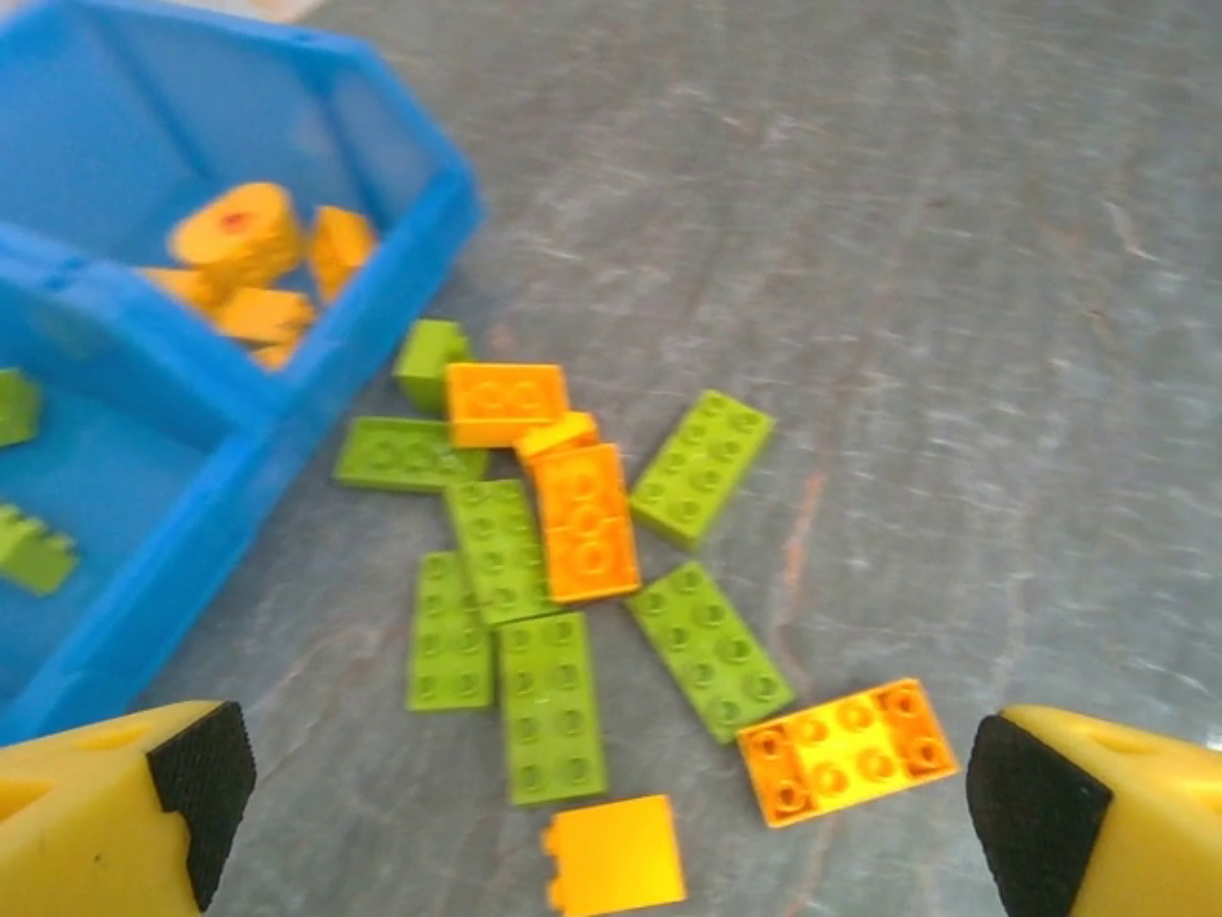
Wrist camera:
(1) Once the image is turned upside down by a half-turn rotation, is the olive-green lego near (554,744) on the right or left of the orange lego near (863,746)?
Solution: Right.
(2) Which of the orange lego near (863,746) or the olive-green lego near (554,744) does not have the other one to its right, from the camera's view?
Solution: The orange lego.
